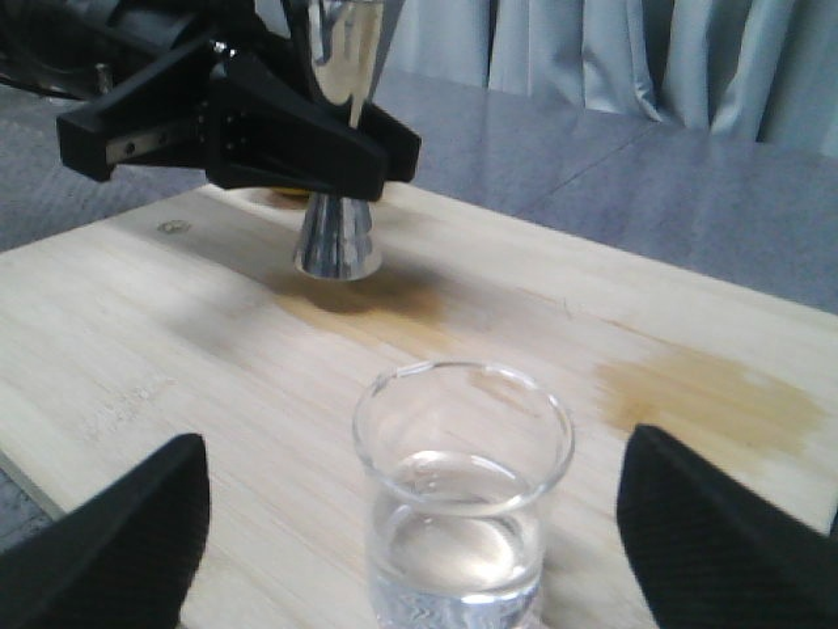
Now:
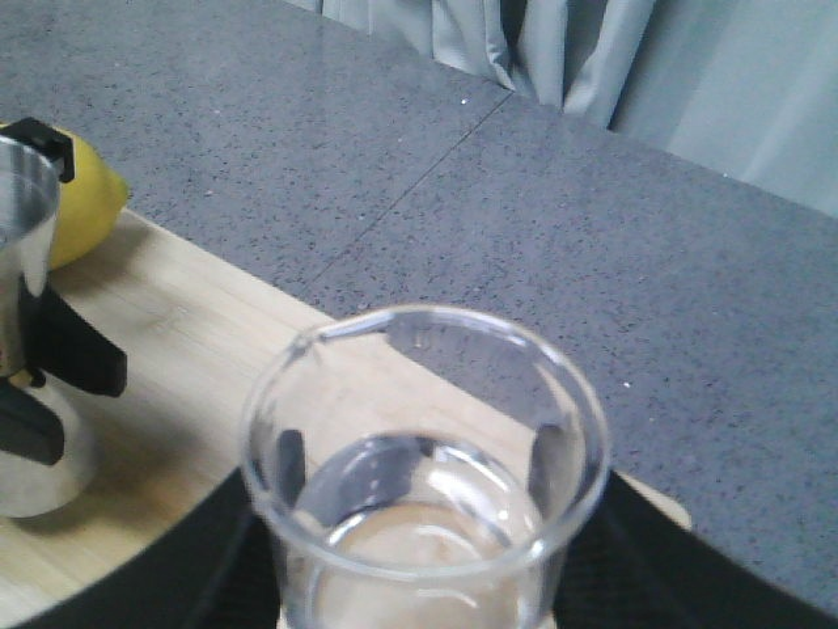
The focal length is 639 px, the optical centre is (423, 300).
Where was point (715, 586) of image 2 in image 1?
on the gripper
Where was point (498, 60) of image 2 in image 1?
[645, 97]
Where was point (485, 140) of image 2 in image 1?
[639, 150]
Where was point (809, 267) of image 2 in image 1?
out of view
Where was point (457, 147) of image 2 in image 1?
[614, 154]
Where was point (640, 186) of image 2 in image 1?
[795, 174]
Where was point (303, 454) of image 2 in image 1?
moved
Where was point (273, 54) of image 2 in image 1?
[451, 110]
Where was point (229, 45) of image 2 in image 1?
[417, 107]
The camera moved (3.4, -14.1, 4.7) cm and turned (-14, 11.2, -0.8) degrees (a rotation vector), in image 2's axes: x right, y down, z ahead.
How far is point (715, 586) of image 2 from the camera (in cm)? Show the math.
Same point in image 1: it moves with the camera, so can't triangulate
Depth: about 6.9 cm
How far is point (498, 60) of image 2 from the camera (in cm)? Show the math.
Same point in image 1: (645, 97)
Lens distortion: small
Corrected for the turn = (645, 97) rotated by (14, -11.2, 0.8) degrees = (533, -75)
Disparity in y = -75 - 60 = -135 px
Pixels from centre = -75 - 300 = -375 px
Depth = (focal length * move down - pixels from centre * move ahead) / disparity = (639 * (-14.1) - (-375) * 4.7) / (-135) = (-9009.9 - (-1762.5)) / (-135) = -7247.4 / (-135) = 53.7 cm
